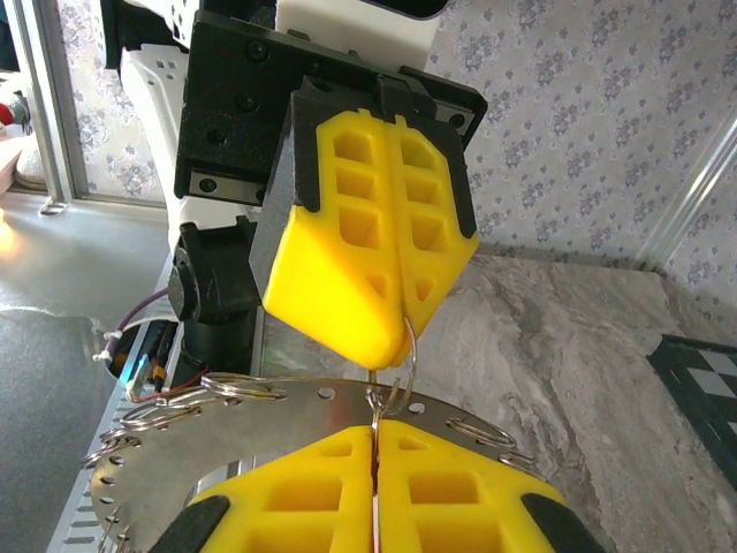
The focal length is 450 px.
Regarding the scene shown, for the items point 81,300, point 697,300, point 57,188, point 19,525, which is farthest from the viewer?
point 697,300

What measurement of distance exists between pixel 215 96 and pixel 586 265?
80.1cm

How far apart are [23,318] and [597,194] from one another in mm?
845

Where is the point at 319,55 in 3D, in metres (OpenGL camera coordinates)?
(-0.014, 0.063, -0.128)

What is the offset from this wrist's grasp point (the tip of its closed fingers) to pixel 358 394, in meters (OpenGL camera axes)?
(-0.004, 0.005, -0.021)

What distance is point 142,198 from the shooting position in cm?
68.1

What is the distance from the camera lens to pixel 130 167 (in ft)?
2.143

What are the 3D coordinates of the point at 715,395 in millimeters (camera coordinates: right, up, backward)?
(393, -135, -506)

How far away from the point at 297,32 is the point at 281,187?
0.059 metres

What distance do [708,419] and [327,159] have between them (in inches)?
22.64

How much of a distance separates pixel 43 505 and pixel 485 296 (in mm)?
541

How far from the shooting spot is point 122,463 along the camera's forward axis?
13.3 cm

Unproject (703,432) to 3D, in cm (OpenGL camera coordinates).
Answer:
(37.2, -17.4, -49.8)

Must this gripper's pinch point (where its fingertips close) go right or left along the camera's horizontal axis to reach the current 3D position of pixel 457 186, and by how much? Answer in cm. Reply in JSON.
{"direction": "right", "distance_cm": 2.3}

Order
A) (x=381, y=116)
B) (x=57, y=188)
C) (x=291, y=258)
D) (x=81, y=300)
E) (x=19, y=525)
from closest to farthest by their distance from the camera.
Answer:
(x=291, y=258)
(x=381, y=116)
(x=19, y=525)
(x=81, y=300)
(x=57, y=188)

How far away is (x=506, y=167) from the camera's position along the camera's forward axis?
2.406ft

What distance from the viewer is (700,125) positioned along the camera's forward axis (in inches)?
28.81

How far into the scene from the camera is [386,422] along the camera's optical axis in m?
0.091

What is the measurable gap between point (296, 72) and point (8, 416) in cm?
40.6

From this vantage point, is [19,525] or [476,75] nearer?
[19,525]

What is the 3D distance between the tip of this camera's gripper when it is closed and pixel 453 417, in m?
0.033

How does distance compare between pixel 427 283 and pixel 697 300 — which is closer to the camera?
pixel 427 283

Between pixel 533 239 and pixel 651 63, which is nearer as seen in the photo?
pixel 651 63

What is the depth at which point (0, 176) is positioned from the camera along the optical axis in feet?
1.989

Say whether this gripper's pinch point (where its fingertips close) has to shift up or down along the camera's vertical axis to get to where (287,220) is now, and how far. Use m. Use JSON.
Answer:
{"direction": "up", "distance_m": 0.048}

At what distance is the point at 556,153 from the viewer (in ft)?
2.399

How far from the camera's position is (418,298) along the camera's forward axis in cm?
10.5
